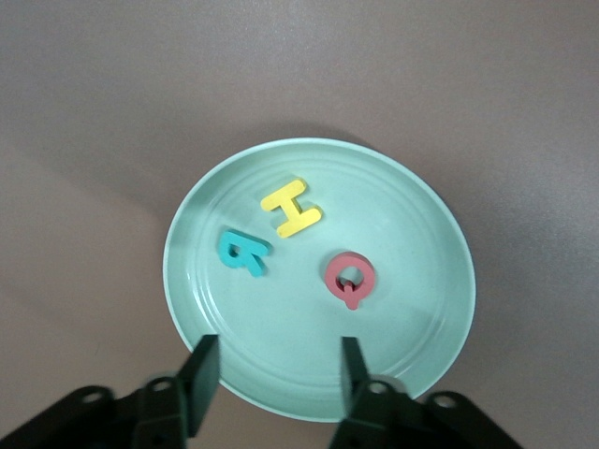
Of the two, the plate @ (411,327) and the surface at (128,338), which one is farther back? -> surface at (128,338)
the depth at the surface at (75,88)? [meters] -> 0.242
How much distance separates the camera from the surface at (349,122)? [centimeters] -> 22.1
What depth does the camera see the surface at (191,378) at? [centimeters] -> 12.3
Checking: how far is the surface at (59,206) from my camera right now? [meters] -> 0.272
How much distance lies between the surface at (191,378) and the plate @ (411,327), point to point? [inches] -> 6.5
